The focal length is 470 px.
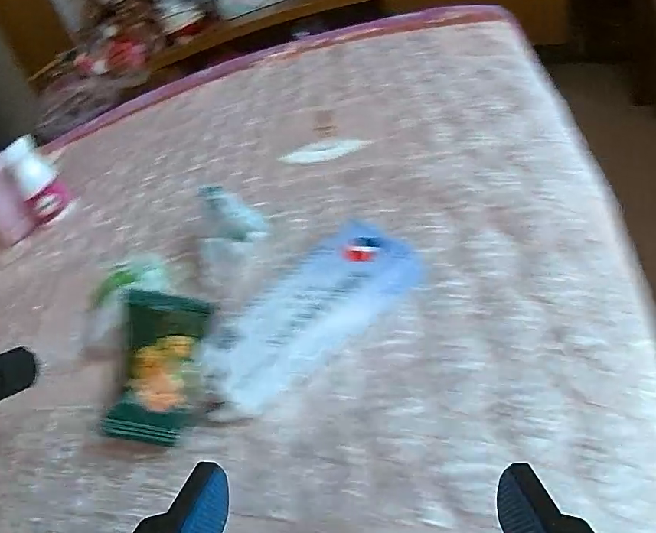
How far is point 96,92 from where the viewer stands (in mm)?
1411

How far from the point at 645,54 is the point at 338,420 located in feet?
4.41

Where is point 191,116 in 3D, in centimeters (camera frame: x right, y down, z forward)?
(-17.2, -19.5, 56.6)

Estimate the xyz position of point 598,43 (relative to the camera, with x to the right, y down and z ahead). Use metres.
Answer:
(0.899, -0.822, 1.311)

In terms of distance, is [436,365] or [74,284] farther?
[74,284]

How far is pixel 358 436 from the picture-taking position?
18.0 centimetres

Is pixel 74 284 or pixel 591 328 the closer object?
pixel 591 328

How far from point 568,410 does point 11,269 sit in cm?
53.9

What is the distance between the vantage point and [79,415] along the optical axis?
241 mm

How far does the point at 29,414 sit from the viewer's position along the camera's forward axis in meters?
0.26

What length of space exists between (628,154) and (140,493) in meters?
1.19

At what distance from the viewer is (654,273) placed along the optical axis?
714 mm

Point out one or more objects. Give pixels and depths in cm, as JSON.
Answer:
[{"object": "wrapper", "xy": [157, 367], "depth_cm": 20.1}]

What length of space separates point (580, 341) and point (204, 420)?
174mm

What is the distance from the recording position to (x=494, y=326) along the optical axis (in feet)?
0.65

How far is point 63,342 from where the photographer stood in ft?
0.99

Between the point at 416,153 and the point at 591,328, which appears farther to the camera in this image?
the point at 416,153

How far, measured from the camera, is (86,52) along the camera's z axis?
4.779 feet
